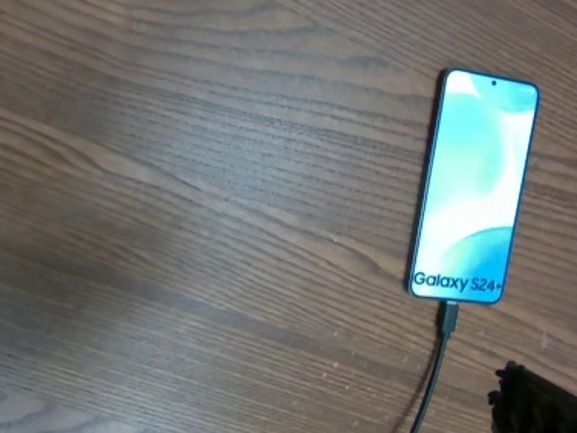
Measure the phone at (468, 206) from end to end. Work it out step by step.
Real size ~ 15.6 cm
Opposite edges: (452, 299), (493, 75)
Size in pixels = sqrt((493 - 452)**2 + (299 - 75)**2) = 228 px
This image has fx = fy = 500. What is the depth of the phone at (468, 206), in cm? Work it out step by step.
Distance = focal length * real size / size in pixels = 500 * 15.6 / 228 = 34.2 cm
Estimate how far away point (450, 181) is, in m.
0.338
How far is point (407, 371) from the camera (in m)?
0.357
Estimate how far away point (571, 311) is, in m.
0.380
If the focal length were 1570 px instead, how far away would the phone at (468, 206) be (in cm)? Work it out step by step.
Distance = focal length * real size / size in pixels = 1570 * 15.6 / 228 = 107.4 cm
